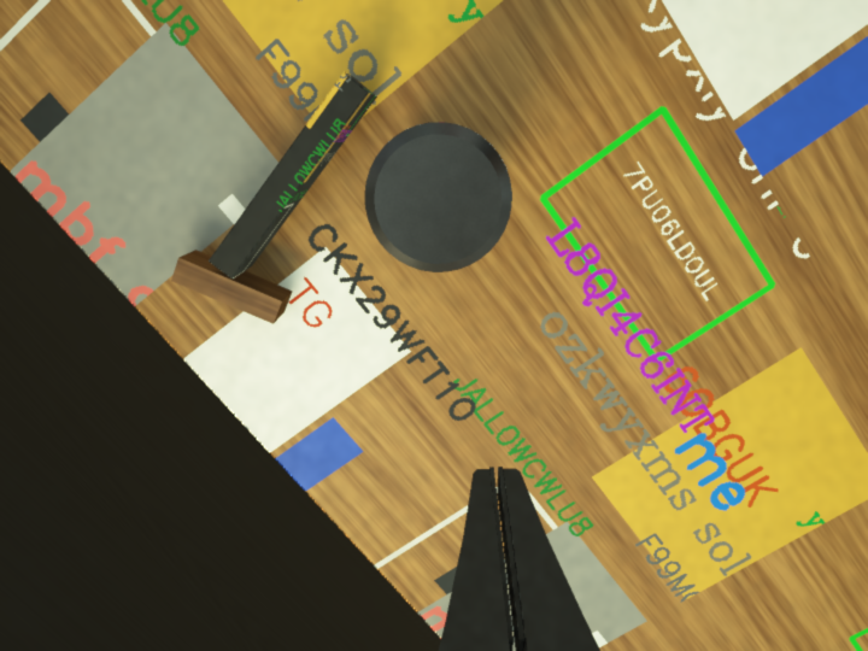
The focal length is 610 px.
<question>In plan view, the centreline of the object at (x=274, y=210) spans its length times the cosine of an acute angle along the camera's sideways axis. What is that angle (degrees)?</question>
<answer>51</answer>
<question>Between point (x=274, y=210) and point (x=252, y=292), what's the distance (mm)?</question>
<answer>52</answer>
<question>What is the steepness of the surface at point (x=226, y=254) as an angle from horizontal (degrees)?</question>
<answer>0</answer>
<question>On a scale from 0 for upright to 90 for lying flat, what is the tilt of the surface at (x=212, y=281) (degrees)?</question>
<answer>90</answer>
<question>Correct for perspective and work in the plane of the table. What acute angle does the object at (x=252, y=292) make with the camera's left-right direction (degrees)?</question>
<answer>24</answer>
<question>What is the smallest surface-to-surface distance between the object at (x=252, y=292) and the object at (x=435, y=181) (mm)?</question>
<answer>85</answer>
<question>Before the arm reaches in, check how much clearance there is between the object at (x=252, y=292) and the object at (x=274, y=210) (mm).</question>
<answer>4</answer>
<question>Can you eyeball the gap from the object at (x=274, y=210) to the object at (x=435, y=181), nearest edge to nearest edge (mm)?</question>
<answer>28</answer>
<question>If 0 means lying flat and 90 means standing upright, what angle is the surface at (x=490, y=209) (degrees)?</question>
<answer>0</answer>
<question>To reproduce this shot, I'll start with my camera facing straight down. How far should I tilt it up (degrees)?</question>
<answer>17</answer>
